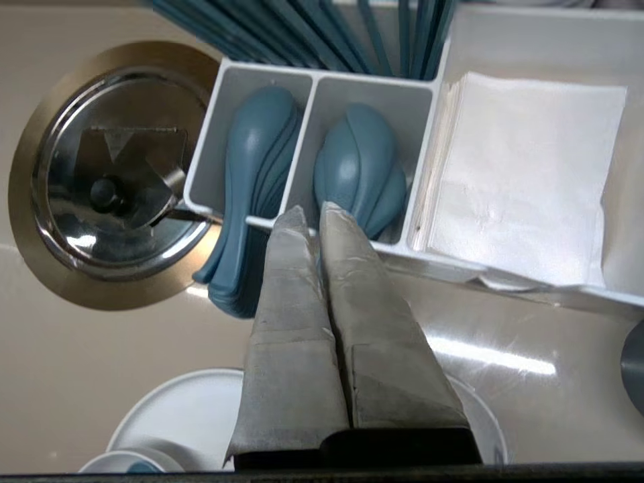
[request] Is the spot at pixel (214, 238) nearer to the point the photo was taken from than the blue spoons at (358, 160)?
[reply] no
